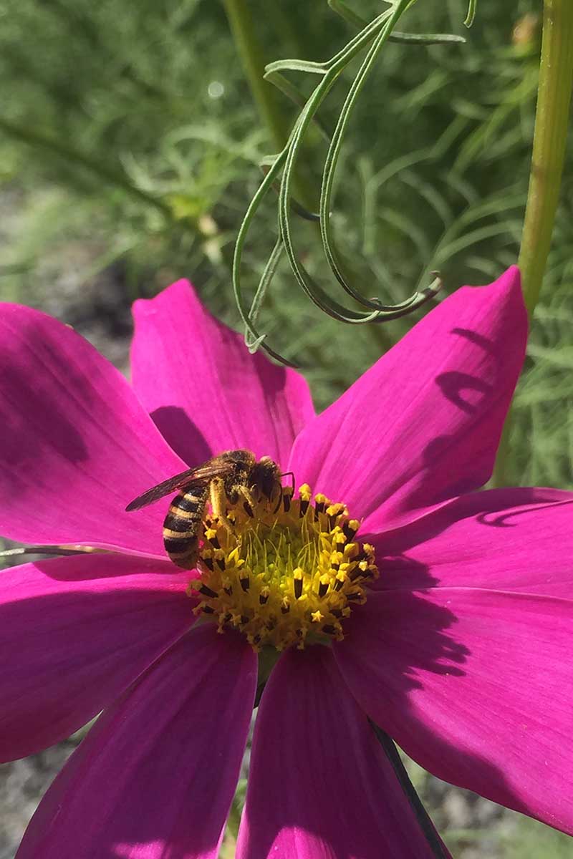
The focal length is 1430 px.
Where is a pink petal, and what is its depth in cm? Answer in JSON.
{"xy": [422, 411], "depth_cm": 11.4}
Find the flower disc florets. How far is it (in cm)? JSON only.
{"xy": [283, 570], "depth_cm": 11.4}
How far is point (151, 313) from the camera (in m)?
0.128
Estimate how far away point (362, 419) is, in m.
0.118
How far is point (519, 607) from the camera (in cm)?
10.5
